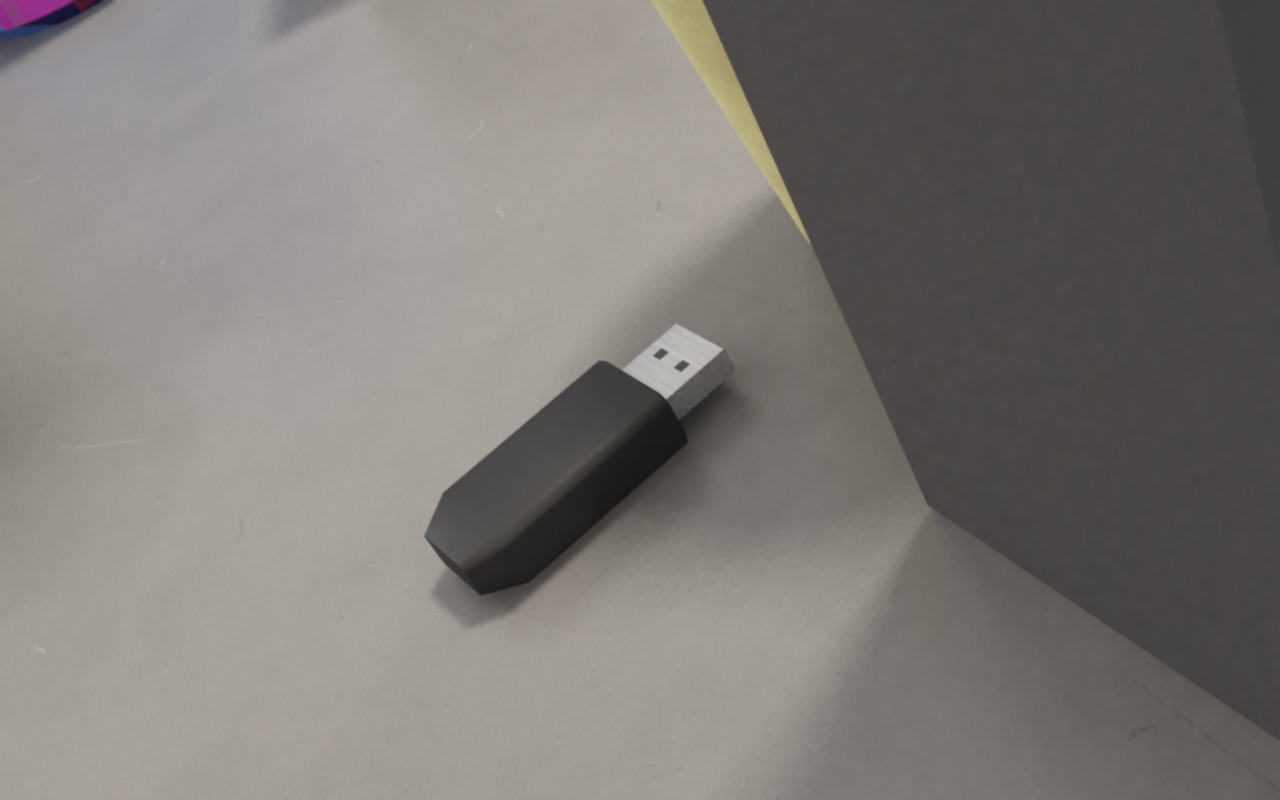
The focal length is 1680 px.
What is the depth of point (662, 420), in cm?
23.0
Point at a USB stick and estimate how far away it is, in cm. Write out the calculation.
Location: (573, 462)
Edge pixels: (450, 568), (710, 341)
Apparent span = √((710 - 450)² + (568 - 341)²) = 345 px
Real span ≈ 4.9 cm
Depth = focal length × real span / apparent span = 1680 × 4.9 / 345 = 23.9 cm
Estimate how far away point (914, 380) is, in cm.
18.3
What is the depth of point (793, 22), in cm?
15.0
